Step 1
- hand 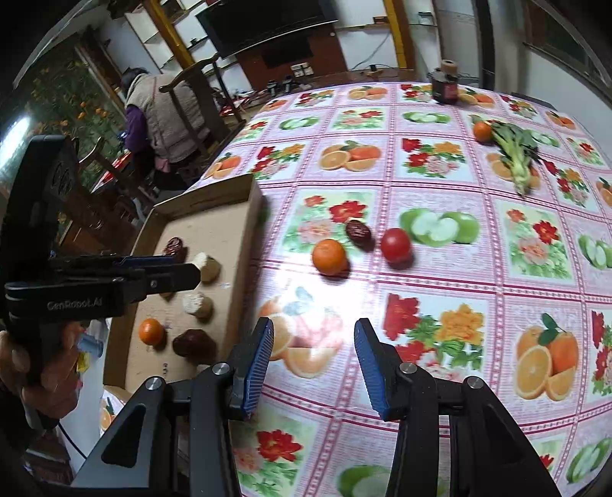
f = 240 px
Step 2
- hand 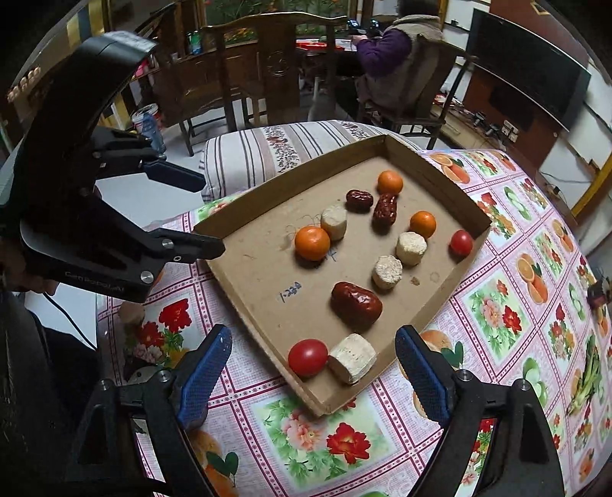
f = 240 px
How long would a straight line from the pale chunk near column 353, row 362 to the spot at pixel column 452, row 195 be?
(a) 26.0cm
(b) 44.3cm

(a)

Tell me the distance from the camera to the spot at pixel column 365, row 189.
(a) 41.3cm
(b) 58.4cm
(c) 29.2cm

(c)

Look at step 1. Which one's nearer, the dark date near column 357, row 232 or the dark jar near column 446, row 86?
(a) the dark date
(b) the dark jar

(a)

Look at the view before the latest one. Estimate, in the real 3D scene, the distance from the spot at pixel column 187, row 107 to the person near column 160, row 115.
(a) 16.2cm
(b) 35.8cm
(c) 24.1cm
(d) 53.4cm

(a)

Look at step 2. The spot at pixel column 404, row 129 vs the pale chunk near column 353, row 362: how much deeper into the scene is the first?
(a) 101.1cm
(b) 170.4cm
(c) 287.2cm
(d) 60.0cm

(a)

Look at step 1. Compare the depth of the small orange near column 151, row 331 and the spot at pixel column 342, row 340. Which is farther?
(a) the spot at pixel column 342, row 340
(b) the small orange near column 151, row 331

(b)

